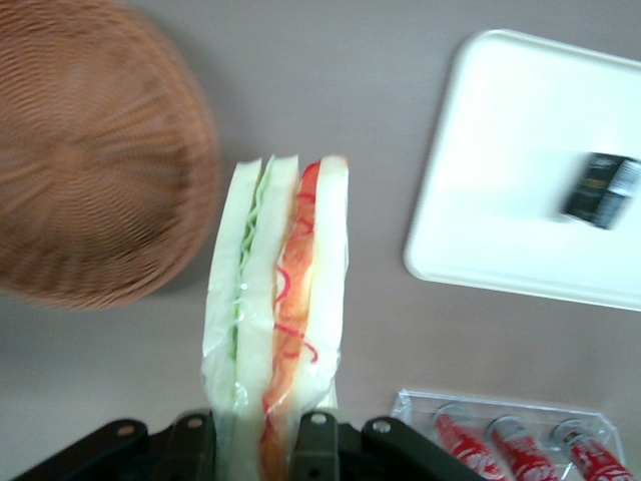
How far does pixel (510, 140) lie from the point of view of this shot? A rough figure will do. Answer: 41 cm
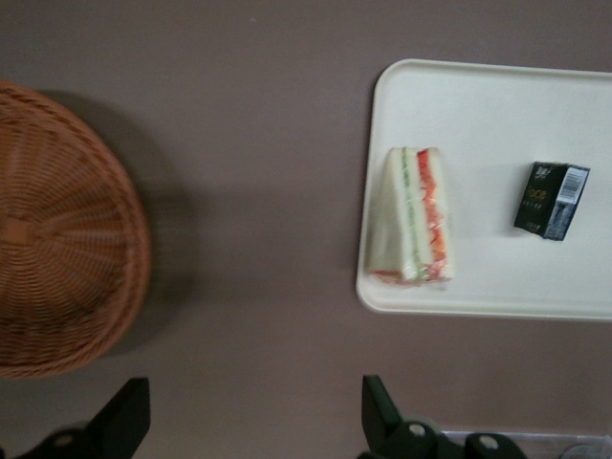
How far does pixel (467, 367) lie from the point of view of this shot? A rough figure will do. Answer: 46 cm
